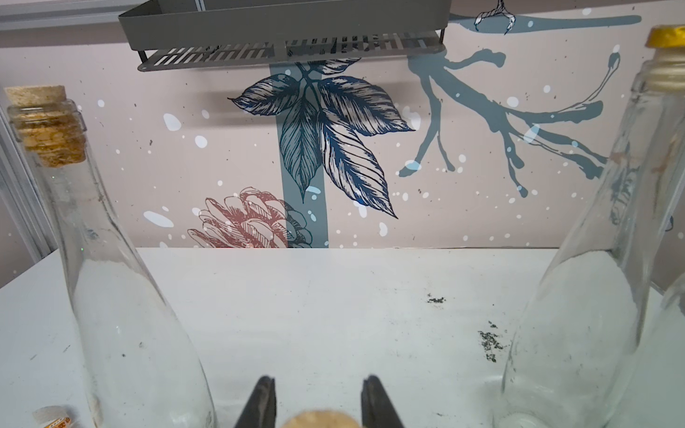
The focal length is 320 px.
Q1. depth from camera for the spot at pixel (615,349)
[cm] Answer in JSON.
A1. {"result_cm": 23.3}

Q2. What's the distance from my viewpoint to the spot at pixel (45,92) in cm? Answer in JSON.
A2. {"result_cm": 13.7}

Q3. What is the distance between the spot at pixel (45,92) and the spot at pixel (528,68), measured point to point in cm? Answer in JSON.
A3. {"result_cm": 61.4}

